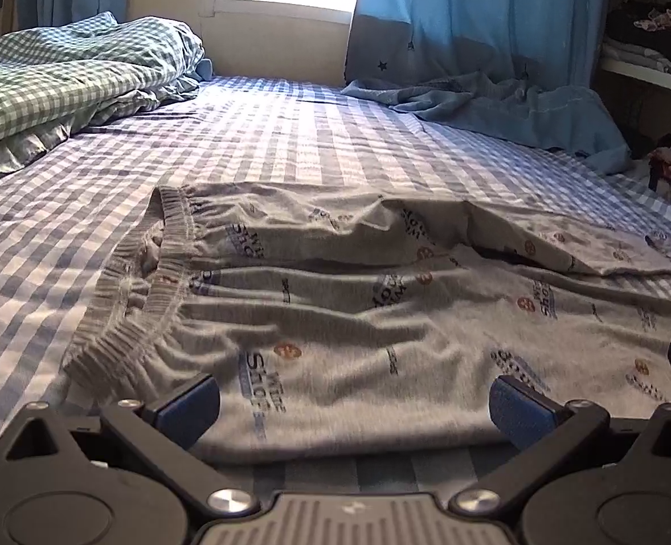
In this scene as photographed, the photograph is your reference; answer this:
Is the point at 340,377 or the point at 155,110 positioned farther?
the point at 155,110

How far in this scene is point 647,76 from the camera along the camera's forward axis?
1.02 m

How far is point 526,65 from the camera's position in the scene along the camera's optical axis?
1.38 meters

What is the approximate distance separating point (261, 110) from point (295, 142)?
26.8 cm

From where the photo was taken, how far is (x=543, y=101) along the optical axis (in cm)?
123.9

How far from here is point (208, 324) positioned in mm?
233

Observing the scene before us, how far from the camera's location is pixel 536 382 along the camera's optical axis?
0.25 metres

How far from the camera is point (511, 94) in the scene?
1.34 meters

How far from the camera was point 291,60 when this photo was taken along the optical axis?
132.6cm

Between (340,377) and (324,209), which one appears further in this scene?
(324,209)

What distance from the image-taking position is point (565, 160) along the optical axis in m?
1.00

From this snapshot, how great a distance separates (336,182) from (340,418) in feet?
1.23

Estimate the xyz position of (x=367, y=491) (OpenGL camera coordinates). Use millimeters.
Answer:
(13, -99, -173)

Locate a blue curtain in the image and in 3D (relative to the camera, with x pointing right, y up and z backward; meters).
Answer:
[465,98], at (0.390, 0.533, -1.172)

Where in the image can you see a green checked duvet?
(9, 109)

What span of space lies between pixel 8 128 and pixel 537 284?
67.6cm

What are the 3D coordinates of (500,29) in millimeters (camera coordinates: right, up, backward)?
(600, 908, -1299)

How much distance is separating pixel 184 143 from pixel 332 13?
96.5 cm

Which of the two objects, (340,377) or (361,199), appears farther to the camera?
(361,199)
